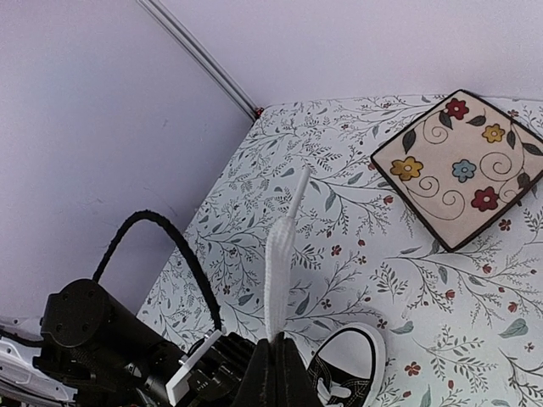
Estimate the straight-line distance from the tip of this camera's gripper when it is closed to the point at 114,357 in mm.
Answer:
159

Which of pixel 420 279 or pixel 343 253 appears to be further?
pixel 343 253

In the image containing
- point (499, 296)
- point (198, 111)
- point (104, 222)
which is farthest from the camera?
point (198, 111)

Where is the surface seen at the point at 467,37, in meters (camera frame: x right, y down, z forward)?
(0.287, -0.241, 0.311)

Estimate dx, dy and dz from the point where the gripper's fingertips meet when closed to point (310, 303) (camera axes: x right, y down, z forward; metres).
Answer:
(0.050, 0.088, 0.289)

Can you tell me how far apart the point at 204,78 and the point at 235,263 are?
19.58 inches

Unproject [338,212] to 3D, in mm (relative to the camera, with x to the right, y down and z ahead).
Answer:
(102, 17, 439)

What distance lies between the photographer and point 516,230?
0.258 meters

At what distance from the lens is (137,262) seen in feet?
2.206

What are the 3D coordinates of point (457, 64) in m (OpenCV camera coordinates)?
(0.295, -0.220, 0.361)

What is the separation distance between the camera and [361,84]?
527 mm

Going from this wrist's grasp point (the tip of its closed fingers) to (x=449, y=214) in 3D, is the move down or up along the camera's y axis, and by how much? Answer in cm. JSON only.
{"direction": "up", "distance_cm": 3.7}

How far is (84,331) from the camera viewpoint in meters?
0.155

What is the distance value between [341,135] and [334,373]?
41.2 centimetres

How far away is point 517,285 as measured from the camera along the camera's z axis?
0.229 metres

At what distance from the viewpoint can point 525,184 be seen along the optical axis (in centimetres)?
25.9

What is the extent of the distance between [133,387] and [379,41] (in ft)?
1.870

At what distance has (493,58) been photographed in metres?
0.310

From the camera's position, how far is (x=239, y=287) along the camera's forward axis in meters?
0.474

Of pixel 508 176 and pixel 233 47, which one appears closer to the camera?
pixel 508 176

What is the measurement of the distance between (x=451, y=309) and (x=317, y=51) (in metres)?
0.495

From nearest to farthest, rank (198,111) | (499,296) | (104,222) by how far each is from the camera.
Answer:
(499,296)
(104,222)
(198,111)

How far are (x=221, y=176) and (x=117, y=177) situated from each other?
256 mm

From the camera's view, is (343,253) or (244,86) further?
(244,86)

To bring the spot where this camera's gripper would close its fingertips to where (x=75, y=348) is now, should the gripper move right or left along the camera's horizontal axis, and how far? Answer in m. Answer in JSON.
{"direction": "left", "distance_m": 0.135}

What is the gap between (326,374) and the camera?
10.75 inches

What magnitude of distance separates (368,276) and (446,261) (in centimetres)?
10.3
